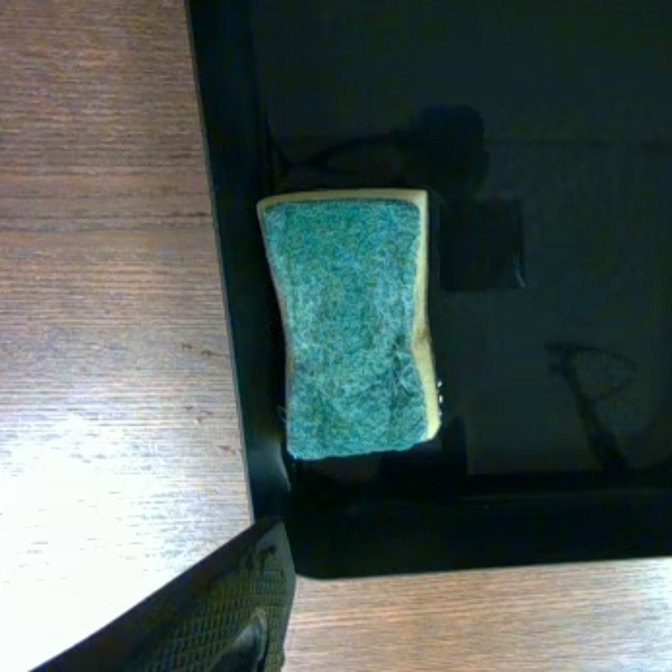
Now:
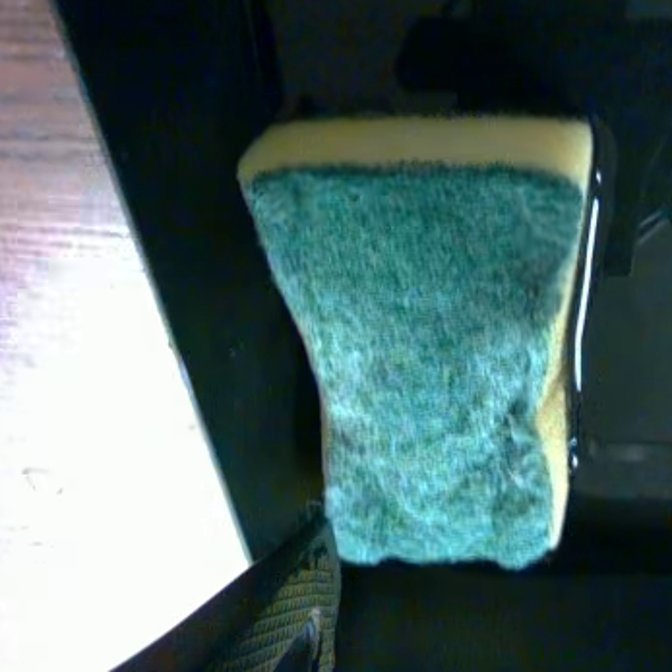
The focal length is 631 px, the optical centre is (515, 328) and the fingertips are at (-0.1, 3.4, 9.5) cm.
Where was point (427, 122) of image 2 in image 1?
[346, 184]
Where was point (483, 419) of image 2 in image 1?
[380, 341]
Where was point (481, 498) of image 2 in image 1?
[382, 398]
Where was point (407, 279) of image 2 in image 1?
[339, 252]
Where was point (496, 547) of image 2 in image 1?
[394, 436]
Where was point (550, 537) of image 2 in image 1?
[426, 426]
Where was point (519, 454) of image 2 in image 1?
[402, 366]
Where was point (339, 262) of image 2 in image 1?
[306, 246]
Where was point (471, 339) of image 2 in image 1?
[372, 290]
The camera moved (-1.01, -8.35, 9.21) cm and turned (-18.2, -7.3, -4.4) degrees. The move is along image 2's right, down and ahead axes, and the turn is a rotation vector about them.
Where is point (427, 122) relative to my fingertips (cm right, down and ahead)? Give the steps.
In image 1: (346, 184)
Lens distortion: small
Corrected for the turn = (346, 184) rotated by (18.2, 7.3, 4.4) degrees = (434, -56)
Shift in y = -56 - 122 = -178 px
Pixels from centre = -56 - 328 = -384 px
Depth = (focal length * move down - pixels from centre * move ahead) / shift = (631 * (-8.35) - (-384) * 9.21) / (-178) = (-5268.85 - (-3536.64)) / (-178) = -1732.21 / (-178) = 9.7 cm
Right of the camera = (x - centre x) * depth / focal length = (427 - 515) * 9.7 / 631 = -1.4 cm
Down from the camera = (y - centre y) * depth / focal length = (122 - 328) * 9.7 / 631 = -3.2 cm
Offset = (right, down, depth) - fingertips = (-1.4, -3.2, 9.7) - (-0.1, 3.4, 9.5) = (-1.3, -6.6, 0.2) cm
Between the fingers? no
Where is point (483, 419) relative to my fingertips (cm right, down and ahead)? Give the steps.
In image 1: (380, 341)
Lens distortion: small
Corrected for the turn = (380, 341) rotated by (18.2, 7.3, 4.4) degrees = (466, 129)
Shift in y = 129 - 419 = -290 px
Pixels from centre = 129 - 328 = -199 px
Depth = (focal length * move down - pixels from centre * move ahead) / shift = (631 * (-8.35) - (-199) * 9.21) / (-290) = (-5268.85 - (-1832.79)) / (-290) = -3436.06 / (-290) = 11.8 cm
Right of the camera = (x - centre x) * depth / focal length = (483 - 515) * 11.8 / 631 = -0.6 cm
Down from the camera = (y - centre y) * depth / focal length = (419 - 328) * 11.8 / 631 = 1.7 cm
Offset = (right, down, depth) - fingertips = (-0.6, 1.7, 11.8) - (-0.1, 3.4, 9.5) = (-0.5, -1.7, 2.3) cm
Between the fingers? no
